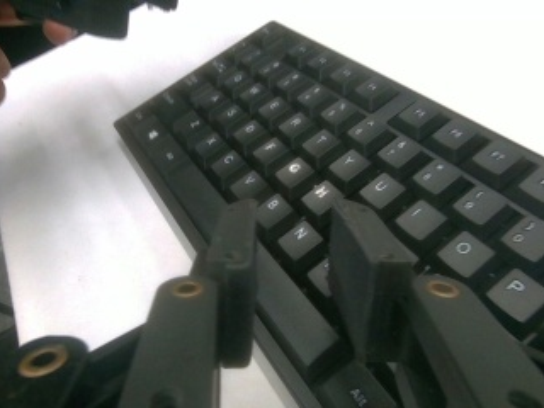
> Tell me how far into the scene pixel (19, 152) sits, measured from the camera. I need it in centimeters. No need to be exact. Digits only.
26
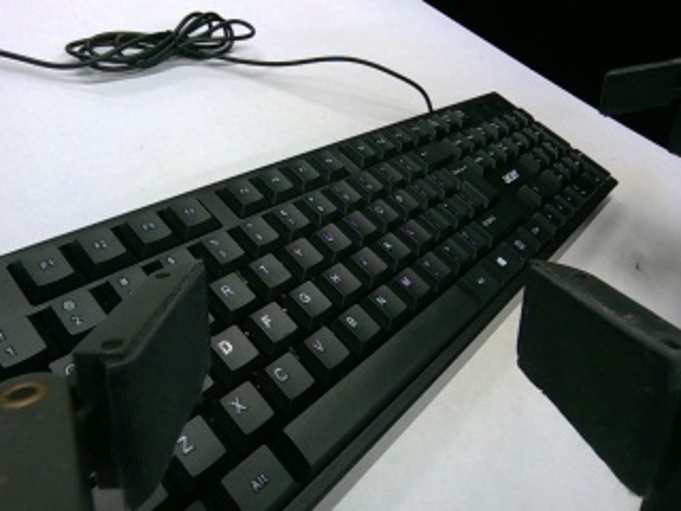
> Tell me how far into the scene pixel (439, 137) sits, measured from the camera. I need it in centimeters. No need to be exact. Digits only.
32
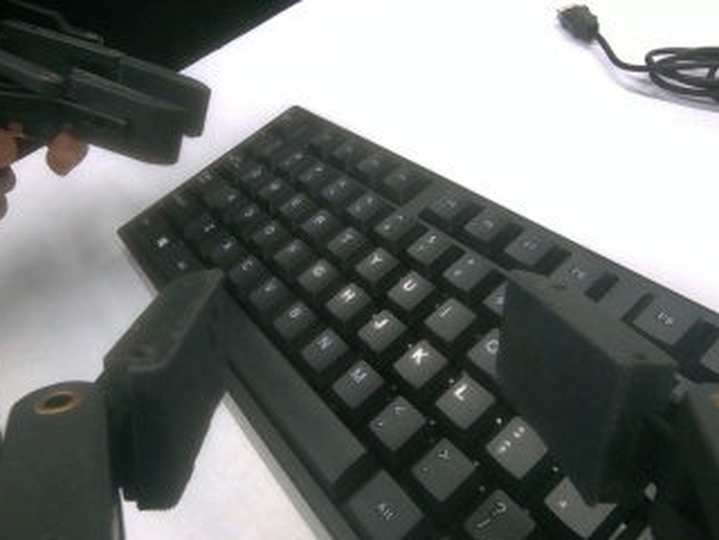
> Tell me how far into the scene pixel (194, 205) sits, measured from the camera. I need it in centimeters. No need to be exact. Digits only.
25
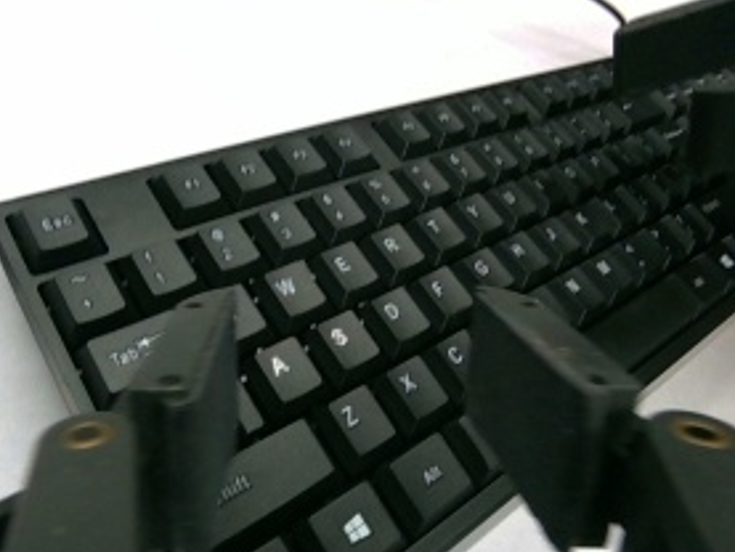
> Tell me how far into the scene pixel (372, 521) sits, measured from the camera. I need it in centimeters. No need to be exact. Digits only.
13
